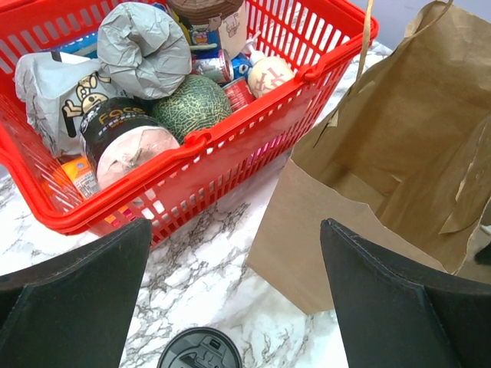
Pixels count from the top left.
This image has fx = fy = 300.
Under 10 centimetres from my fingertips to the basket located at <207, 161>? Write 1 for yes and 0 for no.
0
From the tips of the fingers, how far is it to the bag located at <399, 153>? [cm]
38.8
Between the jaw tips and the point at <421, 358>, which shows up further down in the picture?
the point at <421, 358>
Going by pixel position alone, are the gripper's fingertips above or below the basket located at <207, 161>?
below
